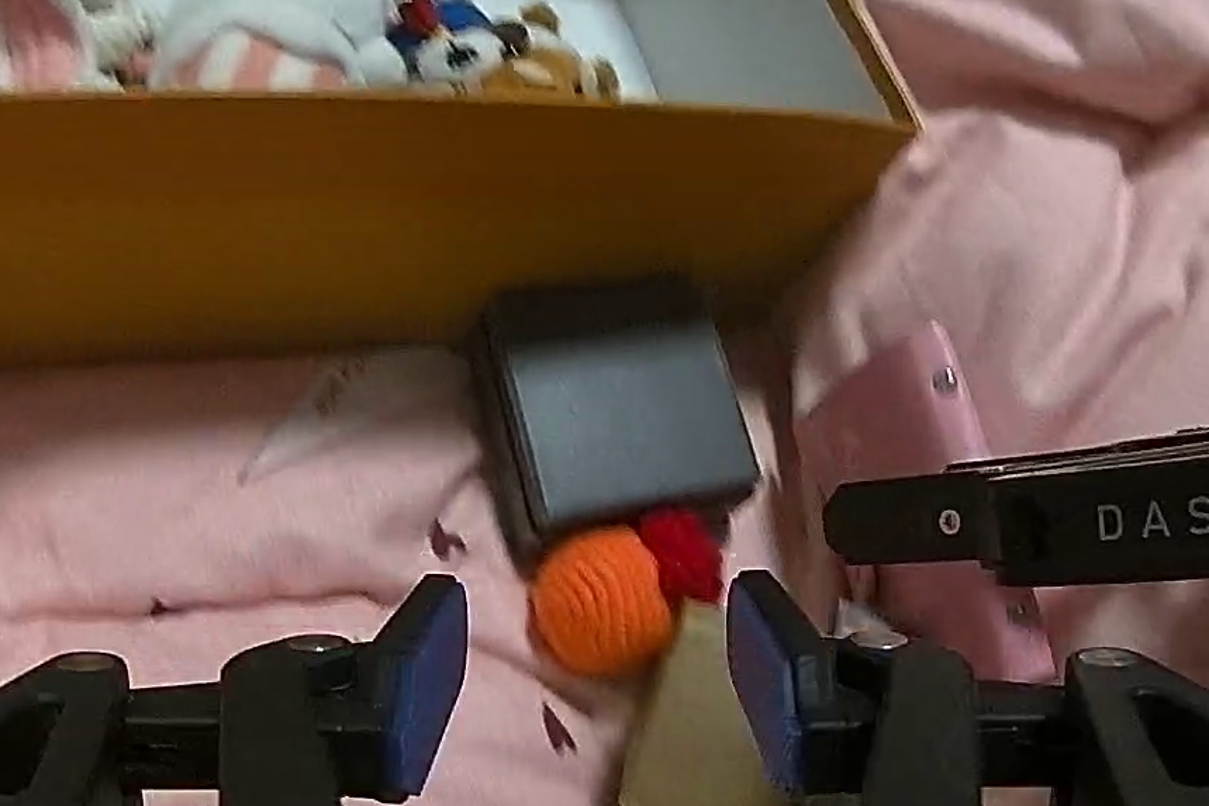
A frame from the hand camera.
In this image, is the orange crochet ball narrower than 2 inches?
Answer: Yes
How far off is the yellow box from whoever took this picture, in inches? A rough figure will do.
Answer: Approx. 10 inches
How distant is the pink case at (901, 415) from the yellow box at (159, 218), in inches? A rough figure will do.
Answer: Approx. 8 inches
